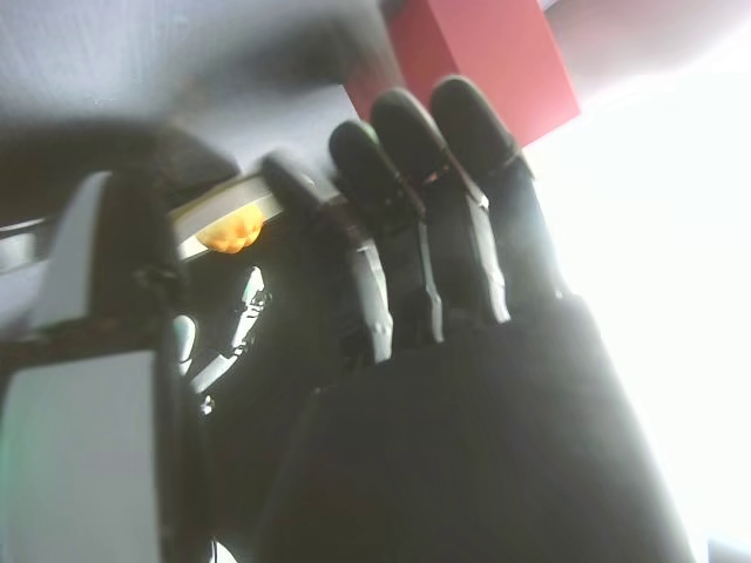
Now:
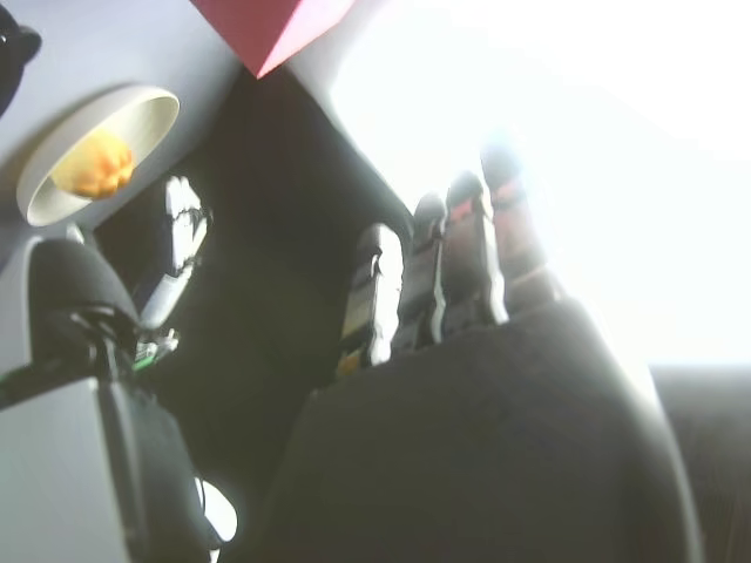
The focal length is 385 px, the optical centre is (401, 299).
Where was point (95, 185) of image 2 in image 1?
[226, 242]
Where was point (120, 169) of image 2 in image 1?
[250, 233]
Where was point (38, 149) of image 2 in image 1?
[194, 209]
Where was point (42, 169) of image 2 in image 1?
[193, 228]
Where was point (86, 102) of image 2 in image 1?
[244, 179]
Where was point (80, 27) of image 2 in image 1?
[270, 135]
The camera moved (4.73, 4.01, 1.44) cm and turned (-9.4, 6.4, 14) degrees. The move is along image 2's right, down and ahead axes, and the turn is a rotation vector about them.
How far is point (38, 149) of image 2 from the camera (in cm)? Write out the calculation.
Same point in image 1: (194, 209)
Lens distortion: too large to triangulate
Depth by eye ≈ 32.8 cm
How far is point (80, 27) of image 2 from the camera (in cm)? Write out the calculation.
Same point in image 1: (270, 135)
Lens distortion: too large to triangulate
Depth by eye ≈ 24.9 cm
